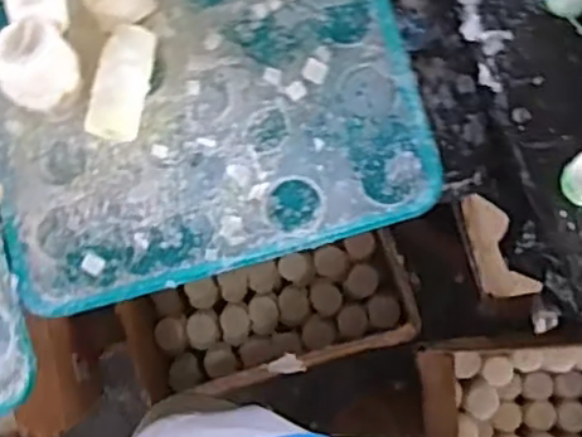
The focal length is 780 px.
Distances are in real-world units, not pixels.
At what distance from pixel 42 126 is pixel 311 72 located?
0.939 ft

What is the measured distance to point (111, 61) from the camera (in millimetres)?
765

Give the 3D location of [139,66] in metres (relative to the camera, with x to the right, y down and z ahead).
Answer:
(-0.151, -0.151, 0.768)

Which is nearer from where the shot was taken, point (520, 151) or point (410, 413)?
point (520, 151)

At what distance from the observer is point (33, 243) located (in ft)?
2.562

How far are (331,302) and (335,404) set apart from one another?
0.188 m

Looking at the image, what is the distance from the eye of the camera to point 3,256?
772 millimetres

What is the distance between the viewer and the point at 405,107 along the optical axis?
2.577ft

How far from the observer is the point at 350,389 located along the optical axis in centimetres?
138.0

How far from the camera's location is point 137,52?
0.774 metres

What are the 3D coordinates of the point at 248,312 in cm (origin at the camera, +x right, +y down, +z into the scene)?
(-7.4, 16.4, 135.3)

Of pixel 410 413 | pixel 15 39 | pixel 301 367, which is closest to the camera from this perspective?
pixel 15 39

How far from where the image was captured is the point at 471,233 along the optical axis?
114.4 centimetres

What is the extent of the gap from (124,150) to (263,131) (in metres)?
0.145

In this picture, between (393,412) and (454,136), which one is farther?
(393,412)

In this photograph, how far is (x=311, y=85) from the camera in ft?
2.595

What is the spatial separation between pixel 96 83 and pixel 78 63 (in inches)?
1.05

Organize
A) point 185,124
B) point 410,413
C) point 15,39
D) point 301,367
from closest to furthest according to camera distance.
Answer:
point 15,39
point 185,124
point 301,367
point 410,413

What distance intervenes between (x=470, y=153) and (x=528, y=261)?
0.120m

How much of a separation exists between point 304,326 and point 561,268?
67.3cm

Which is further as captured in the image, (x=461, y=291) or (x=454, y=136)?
(x=461, y=291)

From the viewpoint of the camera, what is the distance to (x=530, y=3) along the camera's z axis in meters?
0.745

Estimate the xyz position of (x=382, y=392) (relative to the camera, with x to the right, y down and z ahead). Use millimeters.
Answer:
(159, 303, 1367)
